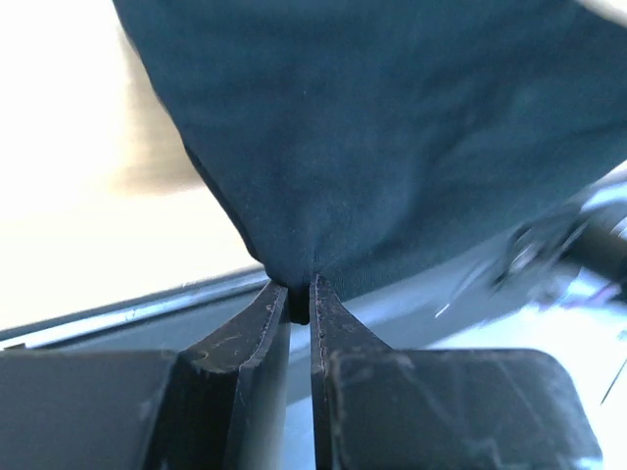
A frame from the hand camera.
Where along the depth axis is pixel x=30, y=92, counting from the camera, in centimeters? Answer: Somewhere near 16.2cm.
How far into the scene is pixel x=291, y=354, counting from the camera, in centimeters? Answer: I'd estimate 29.9cm.
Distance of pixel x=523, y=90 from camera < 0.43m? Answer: Yes
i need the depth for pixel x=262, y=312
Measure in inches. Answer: Close to 4.0in.
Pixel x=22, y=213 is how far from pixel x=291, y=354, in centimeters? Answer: I get 19.7cm.
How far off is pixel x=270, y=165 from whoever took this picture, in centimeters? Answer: The camera is 20.4cm from pixel x=270, y=165.
